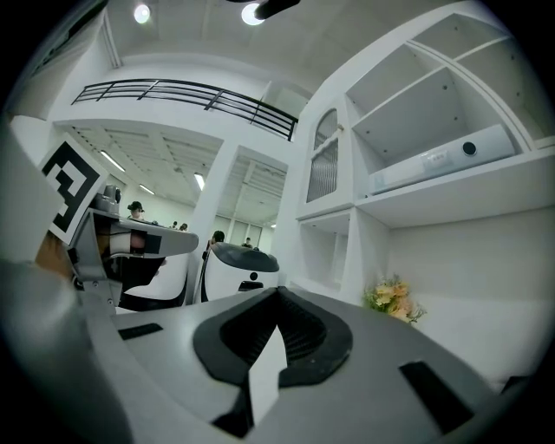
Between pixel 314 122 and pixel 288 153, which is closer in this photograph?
pixel 314 122

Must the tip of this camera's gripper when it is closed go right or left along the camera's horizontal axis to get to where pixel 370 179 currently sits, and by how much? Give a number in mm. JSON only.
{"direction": "right", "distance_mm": 239}

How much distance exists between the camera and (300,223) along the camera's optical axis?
0.561 metres

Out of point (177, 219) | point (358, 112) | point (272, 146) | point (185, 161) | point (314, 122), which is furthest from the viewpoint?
point (177, 219)

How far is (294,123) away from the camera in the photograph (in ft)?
7.341

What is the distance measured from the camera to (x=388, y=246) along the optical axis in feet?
1.231

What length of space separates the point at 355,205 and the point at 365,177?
0.427 ft

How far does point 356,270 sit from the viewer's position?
0.295 m

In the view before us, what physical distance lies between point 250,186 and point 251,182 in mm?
142

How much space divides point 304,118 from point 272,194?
1.884 meters

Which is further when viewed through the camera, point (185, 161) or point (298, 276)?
point (185, 161)

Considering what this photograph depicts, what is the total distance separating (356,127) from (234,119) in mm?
1958

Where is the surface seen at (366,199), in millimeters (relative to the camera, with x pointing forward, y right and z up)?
(286, 217, 60)

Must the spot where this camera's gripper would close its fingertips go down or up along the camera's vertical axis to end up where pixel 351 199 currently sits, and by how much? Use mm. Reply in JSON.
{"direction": "up", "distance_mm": 117}

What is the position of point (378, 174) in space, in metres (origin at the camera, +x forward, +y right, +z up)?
(0.262, 0.242, 0.117)

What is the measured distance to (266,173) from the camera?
8.420ft

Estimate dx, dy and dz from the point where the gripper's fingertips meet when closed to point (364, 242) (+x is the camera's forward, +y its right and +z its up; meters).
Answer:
(0.210, 0.241, 0.001)

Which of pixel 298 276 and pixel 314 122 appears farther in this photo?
pixel 314 122

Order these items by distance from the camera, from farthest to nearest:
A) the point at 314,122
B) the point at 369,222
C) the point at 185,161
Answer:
the point at 185,161
the point at 314,122
the point at 369,222

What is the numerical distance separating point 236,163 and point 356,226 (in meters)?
2.518

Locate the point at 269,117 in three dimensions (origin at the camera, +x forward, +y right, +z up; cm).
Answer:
(212.6, -17.2, 203.4)

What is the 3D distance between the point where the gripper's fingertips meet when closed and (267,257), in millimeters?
810

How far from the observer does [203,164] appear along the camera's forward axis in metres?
2.587

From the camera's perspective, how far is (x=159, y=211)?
4.758 meters

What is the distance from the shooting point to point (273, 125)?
2132 mm

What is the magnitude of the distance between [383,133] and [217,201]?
1559 mm

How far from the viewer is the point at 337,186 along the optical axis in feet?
1.245
